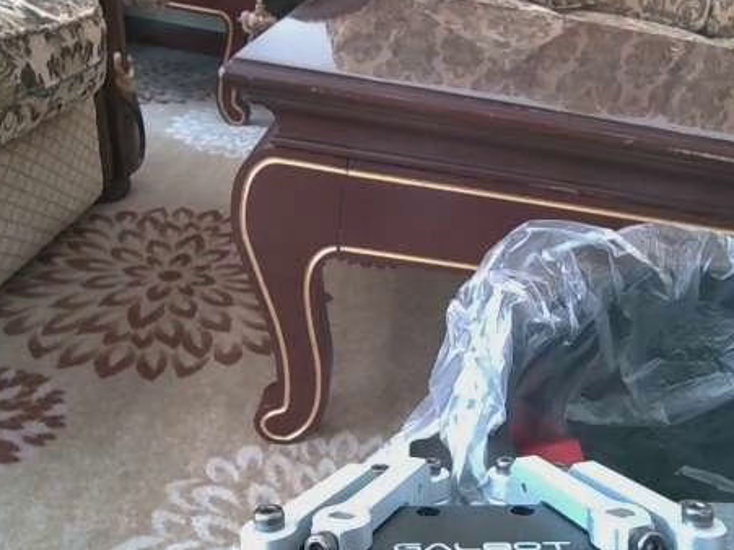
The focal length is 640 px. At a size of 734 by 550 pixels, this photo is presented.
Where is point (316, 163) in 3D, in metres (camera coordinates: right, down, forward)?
(-0.051, -0.114, 0.672)

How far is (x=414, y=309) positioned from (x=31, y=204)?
65.8 centimetres

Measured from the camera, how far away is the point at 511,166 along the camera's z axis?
0.65m

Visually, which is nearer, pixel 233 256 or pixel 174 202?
pixel 233 256

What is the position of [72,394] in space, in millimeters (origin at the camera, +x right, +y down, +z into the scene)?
(-401, 165, 907)

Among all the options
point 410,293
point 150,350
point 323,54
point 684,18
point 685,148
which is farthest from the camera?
point 684,18

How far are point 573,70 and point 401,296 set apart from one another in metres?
0.57

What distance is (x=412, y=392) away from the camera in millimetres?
987

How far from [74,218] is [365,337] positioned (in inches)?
23.26

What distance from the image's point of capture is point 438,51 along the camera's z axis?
0.77 metres

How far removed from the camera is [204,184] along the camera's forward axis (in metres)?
1.54

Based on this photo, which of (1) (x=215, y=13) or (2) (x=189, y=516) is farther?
(1) (x=215, y=13)

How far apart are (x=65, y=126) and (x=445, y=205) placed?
0.78 metres

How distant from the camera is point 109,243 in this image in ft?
4.16

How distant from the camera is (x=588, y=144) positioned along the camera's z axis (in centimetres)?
60.6

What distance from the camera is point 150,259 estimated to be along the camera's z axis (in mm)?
1238

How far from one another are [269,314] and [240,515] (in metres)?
0.24

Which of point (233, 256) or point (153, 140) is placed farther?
point (153, 140)

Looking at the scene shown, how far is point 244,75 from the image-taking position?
0.60m

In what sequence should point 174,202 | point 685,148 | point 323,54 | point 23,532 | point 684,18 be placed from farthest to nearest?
point 684,18 > point 174,202 > point 23,532 > point 323,54 > point 685,148

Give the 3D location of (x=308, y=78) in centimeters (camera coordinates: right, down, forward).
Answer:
(-5.2, -17.9, 60.0)

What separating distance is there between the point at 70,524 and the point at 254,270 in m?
0.35

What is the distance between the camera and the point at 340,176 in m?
0.68
